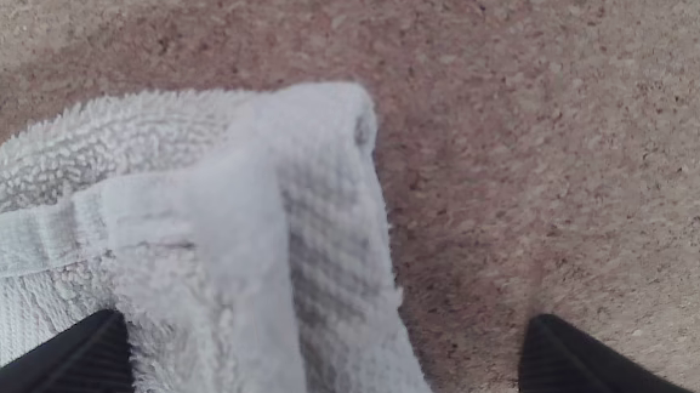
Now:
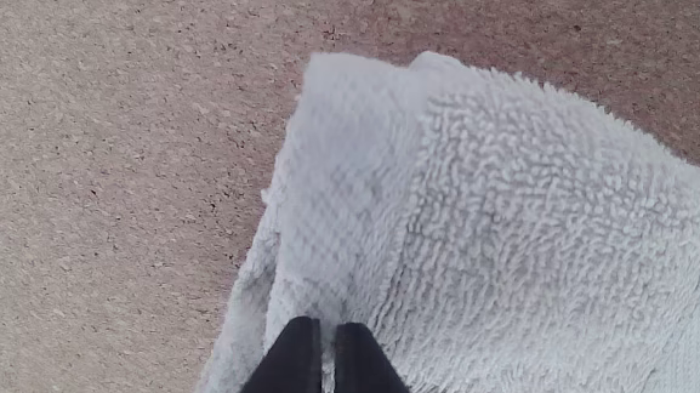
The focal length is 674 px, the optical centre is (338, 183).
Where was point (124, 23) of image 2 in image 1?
out of view
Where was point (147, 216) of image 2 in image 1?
out of view
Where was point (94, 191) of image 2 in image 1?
out of view
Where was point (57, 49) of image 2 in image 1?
out of view
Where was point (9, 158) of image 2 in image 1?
out of view
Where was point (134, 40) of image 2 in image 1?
out of view
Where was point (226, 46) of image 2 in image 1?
out of view
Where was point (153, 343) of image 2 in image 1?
out of view
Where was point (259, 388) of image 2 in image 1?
on the gripper
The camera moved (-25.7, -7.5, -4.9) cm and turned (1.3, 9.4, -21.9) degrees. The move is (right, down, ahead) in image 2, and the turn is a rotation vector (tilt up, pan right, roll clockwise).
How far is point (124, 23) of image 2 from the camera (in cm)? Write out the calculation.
In image 1: out of view, so can't triangulate
Depth: about 13.6 cm
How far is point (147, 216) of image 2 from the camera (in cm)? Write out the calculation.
In image 1: out of view, so can't triangulate
Depth: about 14.2 cm
